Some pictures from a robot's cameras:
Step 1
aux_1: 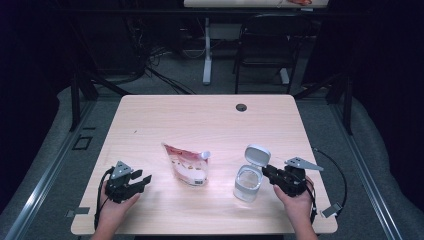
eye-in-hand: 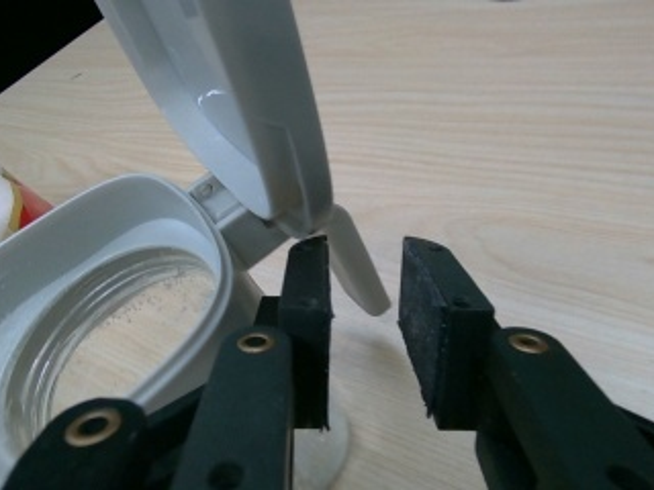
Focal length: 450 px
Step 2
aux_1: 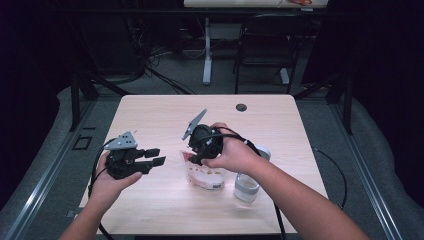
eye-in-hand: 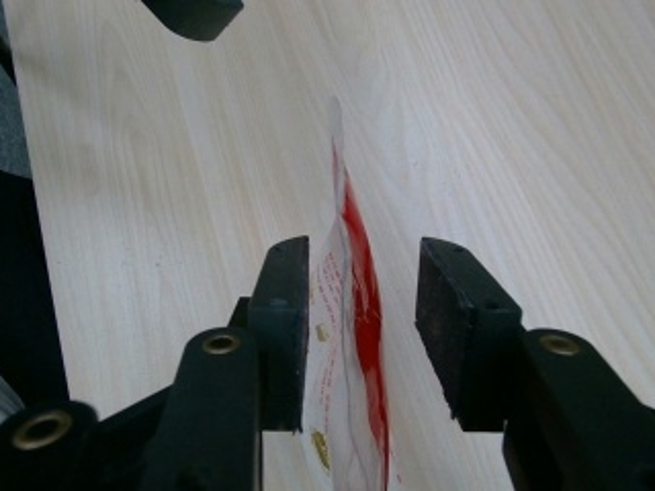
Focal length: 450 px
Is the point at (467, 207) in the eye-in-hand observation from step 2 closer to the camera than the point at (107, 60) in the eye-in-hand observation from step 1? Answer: yep
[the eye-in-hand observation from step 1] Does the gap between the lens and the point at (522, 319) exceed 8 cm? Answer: yep
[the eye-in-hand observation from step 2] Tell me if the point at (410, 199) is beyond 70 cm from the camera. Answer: nope
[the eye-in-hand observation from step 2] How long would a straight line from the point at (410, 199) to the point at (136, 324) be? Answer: 19.5 cm
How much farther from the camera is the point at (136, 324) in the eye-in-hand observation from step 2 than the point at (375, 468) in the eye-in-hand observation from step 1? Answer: 11.7 cm
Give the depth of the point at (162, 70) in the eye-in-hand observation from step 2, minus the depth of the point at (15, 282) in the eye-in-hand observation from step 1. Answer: 19.4 cm
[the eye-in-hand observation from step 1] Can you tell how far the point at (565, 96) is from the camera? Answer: 25.2 cm
